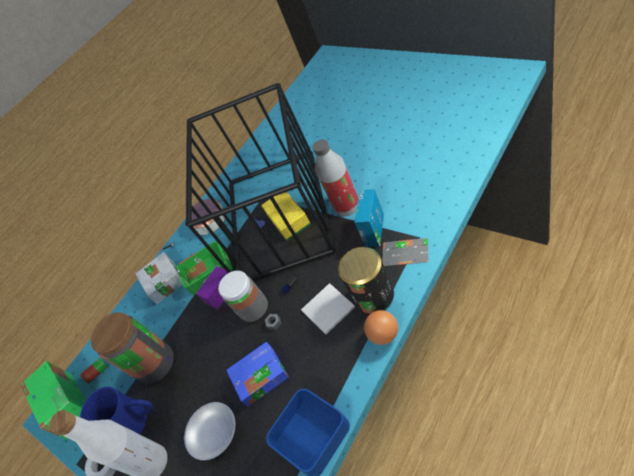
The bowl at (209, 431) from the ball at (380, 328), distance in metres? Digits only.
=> 0.345
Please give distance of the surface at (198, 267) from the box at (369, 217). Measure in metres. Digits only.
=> 0.409
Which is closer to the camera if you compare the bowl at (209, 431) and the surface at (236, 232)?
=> bowl at (209, 431)
